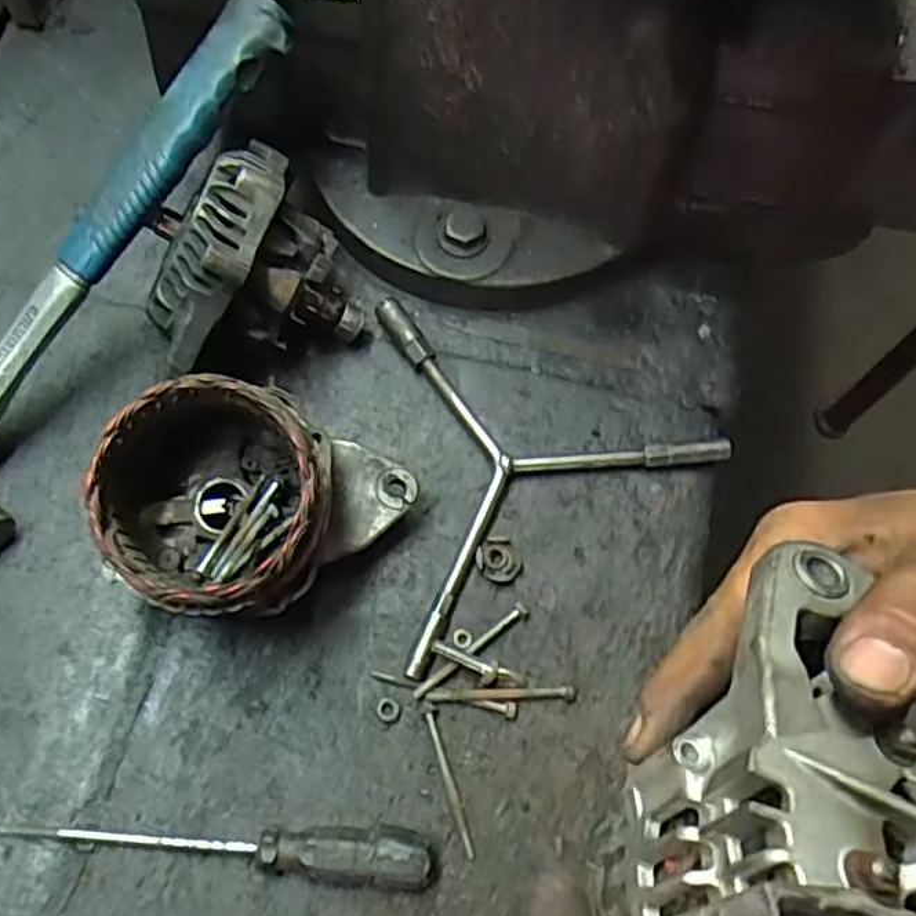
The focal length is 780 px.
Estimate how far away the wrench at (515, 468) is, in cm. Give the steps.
Edge pixels: (408, 312), (408, 679)
True span parallel to the image plane: about 21.5 cm
Span in the image = 679 - 312 = 367 px
Distance from the camera = focal length * true span / span in the image = 780 * 21.5 / 367 = 45.7 cm
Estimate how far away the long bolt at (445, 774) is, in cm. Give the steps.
Edge pixels: (427, 704), (472, 861)
True span parallel to the image plane: about 8.4 cm
Span in the image = sqrt((472 - 427)^2 + (861 - 704)^2) = 163 px
Distance from the camera = focal length * true span / span in the image = 780 * 8.4 / 163 = 40.2 cm
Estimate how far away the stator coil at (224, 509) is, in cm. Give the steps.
Edge pixels: (84, 496), (334, 496)
True span parallel to the image plane: about 11.9 cm
Span in the image = 334 - 84 = 250 px
Distance from the camera = focal length * true span / span in the image = 780 * 11.9 / 250 = 37.1 cm
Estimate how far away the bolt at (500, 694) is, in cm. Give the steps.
Edge pixels: (426, 697), (575, 694)
True span parallel to the image plane: about 8.0 cm
Span in the image = sqrt((575 - 426)^2 + (697 - 694)^2) = 149 px
Distance from the camera = focal length * true span / span in the image = 780 * 8.0 / 149 = 41.9 cm
